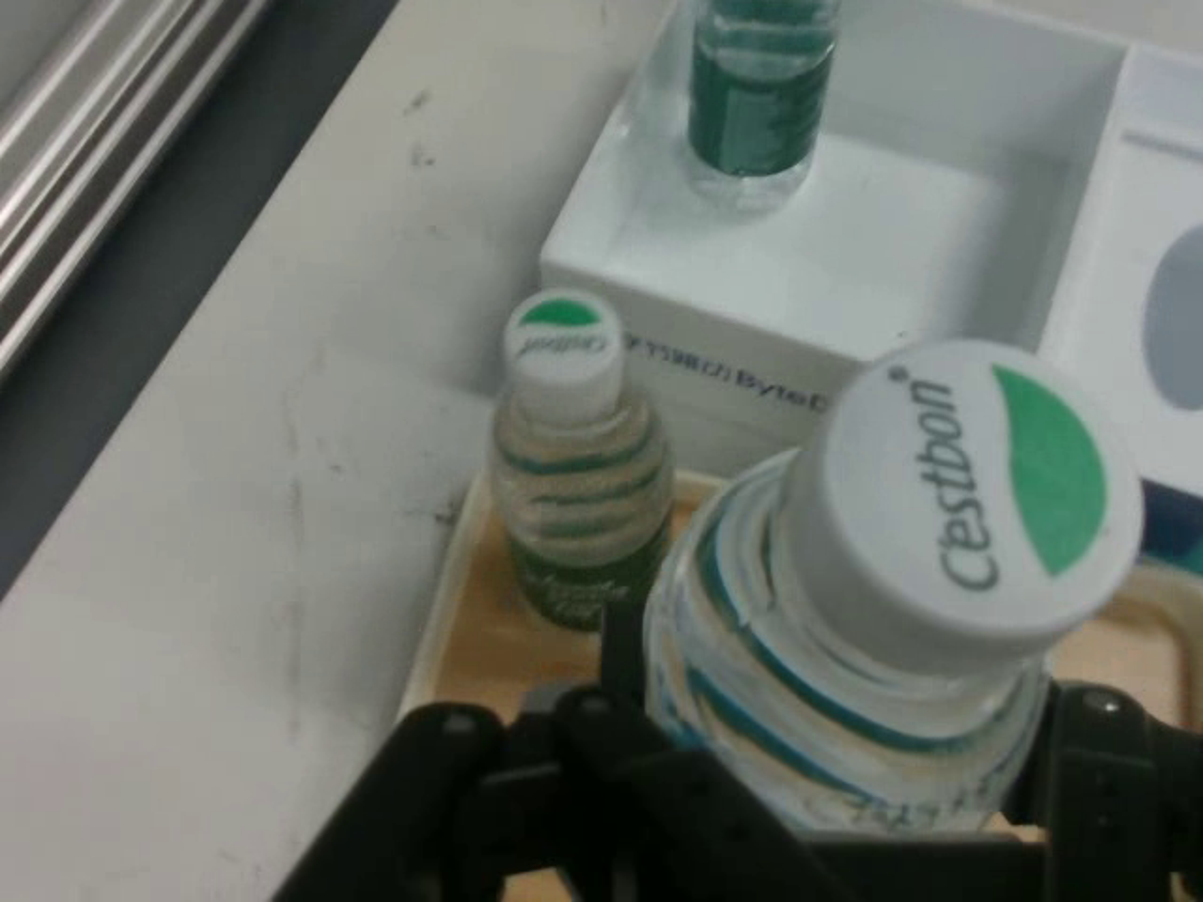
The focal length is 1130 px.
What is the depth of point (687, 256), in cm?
53.9
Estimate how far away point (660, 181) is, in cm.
55.8
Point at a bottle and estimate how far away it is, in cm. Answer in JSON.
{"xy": [583, 459], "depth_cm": 32.9}
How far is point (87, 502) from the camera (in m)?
0.49
